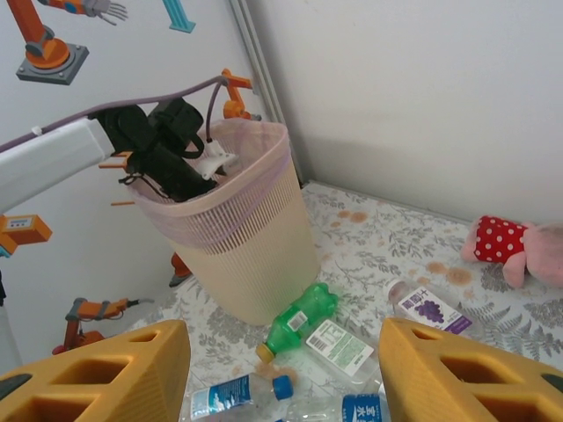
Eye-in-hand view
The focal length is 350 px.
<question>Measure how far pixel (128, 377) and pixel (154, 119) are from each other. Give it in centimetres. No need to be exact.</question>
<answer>Around 50 centimeters</answer>
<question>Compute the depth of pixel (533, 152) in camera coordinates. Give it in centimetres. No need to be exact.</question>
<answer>Around 55 centimeters</answer>
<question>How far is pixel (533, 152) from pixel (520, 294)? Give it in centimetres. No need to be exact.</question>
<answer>Around 23 centimeters</answer>
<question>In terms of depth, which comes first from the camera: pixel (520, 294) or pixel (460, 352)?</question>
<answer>Pixel (460, 352)</answer>
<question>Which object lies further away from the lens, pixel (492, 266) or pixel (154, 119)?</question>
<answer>Pixel (492, 266)</answer>
